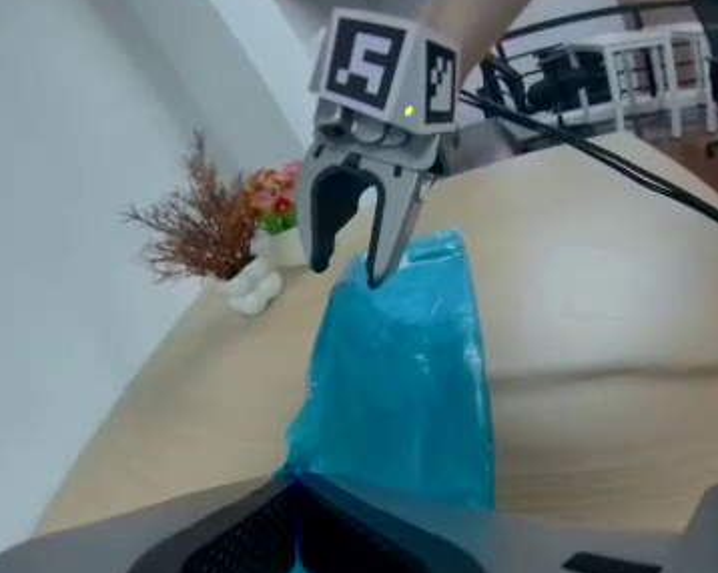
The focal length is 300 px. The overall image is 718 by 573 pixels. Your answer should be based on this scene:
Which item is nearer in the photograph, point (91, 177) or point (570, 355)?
point (570, 355)

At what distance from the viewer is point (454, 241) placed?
1.349ft

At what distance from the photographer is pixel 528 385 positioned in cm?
22.2

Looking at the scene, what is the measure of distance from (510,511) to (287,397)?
24.5cm

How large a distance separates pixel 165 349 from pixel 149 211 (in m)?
0.377

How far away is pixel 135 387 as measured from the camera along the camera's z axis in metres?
0.514

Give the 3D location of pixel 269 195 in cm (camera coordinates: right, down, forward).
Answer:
(-13.9, -14.9, 46.5)

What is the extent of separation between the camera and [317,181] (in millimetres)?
252

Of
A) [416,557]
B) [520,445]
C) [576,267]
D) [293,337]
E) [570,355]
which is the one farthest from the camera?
[293,337]

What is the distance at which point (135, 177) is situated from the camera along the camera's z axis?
2.156 ft

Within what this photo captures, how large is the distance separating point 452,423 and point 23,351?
712 mm

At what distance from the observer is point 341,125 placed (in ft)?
0.698

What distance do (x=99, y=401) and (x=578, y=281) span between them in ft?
2.663

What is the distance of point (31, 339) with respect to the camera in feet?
1.216

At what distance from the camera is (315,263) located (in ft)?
0.879

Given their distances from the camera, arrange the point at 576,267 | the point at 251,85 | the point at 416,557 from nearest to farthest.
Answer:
1. the point at 416,557
2. the point at 576,267
3. the point at 251,85

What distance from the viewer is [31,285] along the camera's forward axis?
392mm

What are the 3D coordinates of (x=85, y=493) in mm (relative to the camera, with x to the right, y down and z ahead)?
(-448, 345, 306)

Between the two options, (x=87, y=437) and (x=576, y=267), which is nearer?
(x=576, y=267)

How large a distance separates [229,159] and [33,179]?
670 mm

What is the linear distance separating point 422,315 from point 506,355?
3.80 inches

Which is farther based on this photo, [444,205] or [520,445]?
[444,205]

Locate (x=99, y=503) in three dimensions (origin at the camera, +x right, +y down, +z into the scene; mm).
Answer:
(-379, 325, 279)
